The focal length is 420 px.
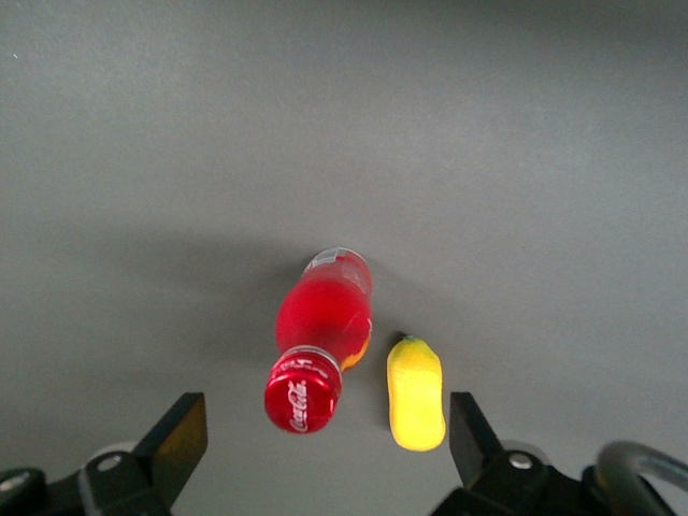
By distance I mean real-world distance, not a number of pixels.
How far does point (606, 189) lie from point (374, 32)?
20.2 centimetres

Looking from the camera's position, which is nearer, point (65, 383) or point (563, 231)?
point (563, 231)

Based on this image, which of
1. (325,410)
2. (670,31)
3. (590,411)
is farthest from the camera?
(590,411)

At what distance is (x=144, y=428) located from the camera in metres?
0.350

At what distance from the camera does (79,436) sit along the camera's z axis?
354 millimetres

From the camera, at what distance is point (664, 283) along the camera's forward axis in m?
0.312

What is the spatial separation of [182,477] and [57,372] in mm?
296

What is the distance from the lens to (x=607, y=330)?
321 mm

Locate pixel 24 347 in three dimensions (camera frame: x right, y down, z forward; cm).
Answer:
(-26.9, 7.4, 34.0)

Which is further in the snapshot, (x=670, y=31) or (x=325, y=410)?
(x=670, y=31)

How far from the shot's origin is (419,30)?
285 mm

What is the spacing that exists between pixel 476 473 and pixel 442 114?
24.9 centimetres

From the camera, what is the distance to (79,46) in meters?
0.294

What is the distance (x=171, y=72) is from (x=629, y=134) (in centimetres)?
33.1

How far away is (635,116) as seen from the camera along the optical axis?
29.1 cm

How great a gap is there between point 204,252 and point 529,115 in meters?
0.260

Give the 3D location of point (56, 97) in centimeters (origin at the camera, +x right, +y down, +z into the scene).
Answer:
(-21.4, -11.8, 30.1)

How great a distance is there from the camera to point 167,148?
305 mm

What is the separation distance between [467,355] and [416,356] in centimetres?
6.0

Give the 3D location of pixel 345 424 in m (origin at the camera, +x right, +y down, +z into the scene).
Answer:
(-0.003, 0.138, 0.343)

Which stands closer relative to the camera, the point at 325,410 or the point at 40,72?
the point at 325,410

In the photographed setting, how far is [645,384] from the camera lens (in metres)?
0.328

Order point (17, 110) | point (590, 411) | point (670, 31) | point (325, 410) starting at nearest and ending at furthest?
point (325, 410), point (670, 31), point (17, 110), point (590, 411)
